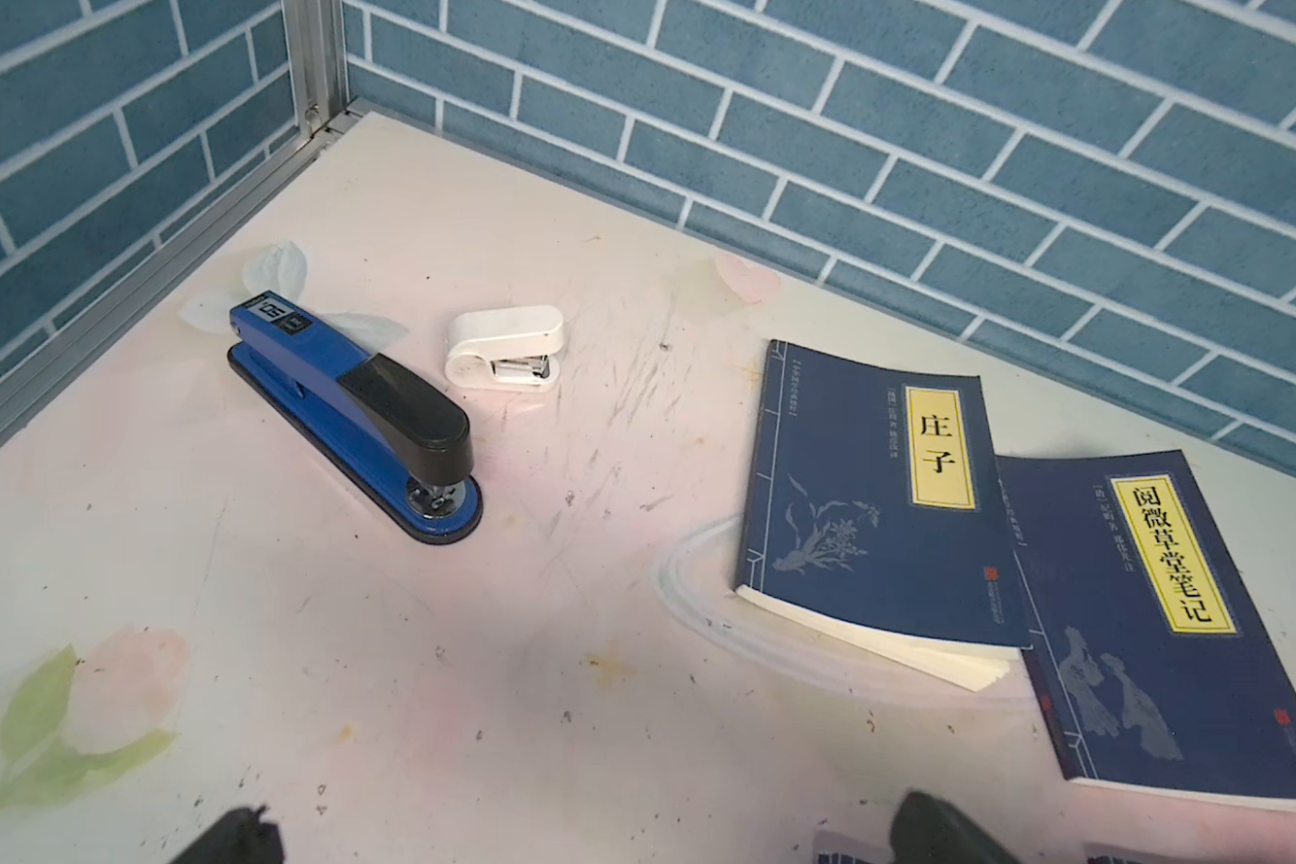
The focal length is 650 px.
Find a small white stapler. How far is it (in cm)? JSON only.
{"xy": [505, 342], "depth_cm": 34.5}
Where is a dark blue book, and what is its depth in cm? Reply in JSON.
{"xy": [1153, 662], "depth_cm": 33.8}
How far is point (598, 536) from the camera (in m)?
0.328
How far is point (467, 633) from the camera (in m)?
0.286
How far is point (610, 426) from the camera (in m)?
0.370
